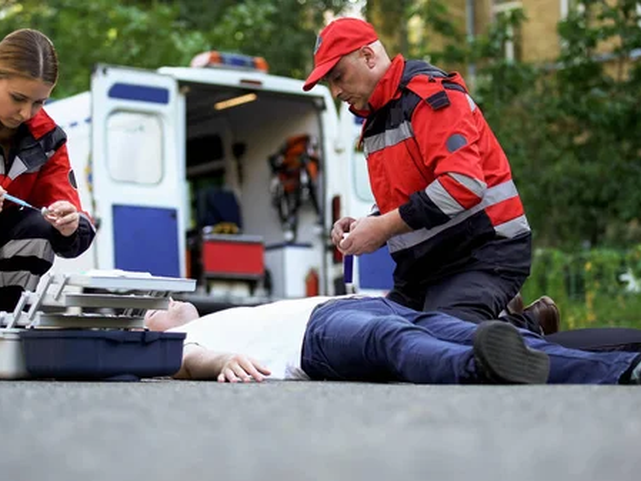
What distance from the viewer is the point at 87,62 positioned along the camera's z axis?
20.1m

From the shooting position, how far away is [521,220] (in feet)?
17.9

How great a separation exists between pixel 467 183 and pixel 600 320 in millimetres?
6551

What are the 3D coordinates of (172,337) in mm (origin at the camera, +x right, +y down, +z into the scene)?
(-561, 367, 5188)

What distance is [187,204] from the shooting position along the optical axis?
13.7 m

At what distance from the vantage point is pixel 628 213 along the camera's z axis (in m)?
14.1

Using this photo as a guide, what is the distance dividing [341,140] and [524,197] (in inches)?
149

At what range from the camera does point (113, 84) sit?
1023cm

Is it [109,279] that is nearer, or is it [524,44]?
[109,279]

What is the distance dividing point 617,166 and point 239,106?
4263 mm

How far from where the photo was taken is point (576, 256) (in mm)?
12023

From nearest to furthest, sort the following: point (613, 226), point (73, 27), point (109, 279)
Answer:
point (109, 279)
point (613, 226)
point (73, 27)

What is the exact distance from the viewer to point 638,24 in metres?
15.0

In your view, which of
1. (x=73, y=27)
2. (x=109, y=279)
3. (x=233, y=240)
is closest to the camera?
(x=109, y=279)

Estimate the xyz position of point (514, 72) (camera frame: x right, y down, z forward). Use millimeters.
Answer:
(2163, -1876, 15312)

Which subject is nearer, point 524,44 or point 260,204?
point 260,204

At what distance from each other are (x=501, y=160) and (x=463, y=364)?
1.64 metres

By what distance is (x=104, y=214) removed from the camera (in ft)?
33.1

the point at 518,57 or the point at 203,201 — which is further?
the point at 518,57

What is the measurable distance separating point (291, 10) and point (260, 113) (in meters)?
11.0

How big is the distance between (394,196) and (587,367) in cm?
159

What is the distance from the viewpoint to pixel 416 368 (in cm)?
428

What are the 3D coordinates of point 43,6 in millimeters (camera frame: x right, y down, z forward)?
(-4336, -3665, 21471)
